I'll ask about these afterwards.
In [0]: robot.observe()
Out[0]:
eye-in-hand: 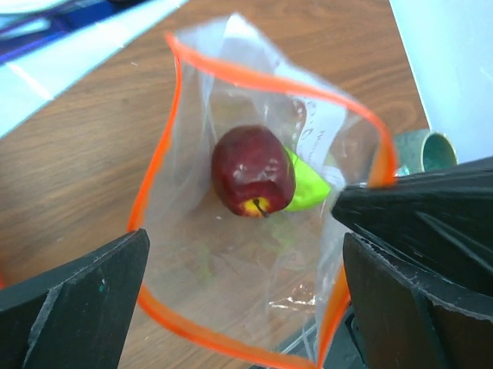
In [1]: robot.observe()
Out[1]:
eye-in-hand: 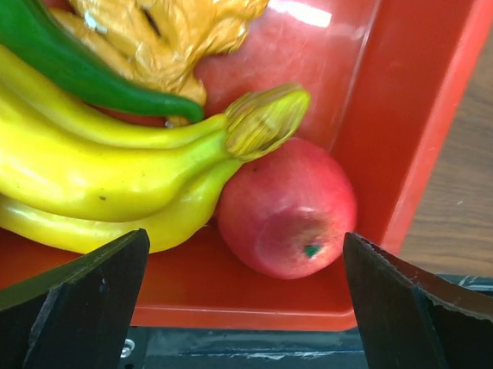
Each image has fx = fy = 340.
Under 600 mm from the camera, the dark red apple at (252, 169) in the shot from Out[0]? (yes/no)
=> Yes.
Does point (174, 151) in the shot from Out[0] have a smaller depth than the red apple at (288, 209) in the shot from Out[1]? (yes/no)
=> No.
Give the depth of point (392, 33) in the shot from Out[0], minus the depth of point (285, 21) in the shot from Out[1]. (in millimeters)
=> 355 mm.
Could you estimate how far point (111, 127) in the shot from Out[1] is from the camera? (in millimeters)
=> 158 mm.
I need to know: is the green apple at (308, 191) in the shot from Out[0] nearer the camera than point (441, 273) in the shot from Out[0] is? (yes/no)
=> No.
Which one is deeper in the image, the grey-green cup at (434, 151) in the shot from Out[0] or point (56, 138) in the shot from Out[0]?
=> The grey-green cup at (434, 151) in the shot from Out[0].
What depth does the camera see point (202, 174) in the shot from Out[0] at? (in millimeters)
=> 354 mm.
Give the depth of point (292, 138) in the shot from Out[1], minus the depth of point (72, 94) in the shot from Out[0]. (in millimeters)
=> -116 mm.
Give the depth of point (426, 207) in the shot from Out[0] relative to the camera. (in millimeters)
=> 128 mm.
